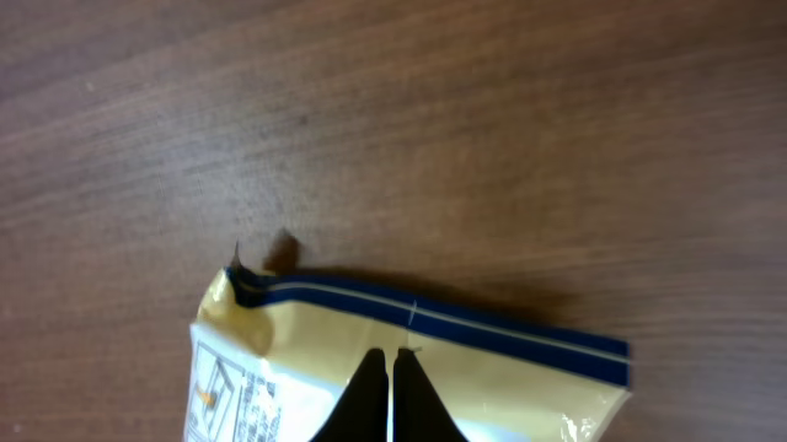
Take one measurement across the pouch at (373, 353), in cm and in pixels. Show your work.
Real span ~ 14.7 cm
Endpoints: (193, 353), (627, 353)
Apparent span = 627 - 193 = 434 px
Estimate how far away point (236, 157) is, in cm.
14.2
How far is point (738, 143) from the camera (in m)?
0.10
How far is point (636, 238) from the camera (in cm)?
11.4
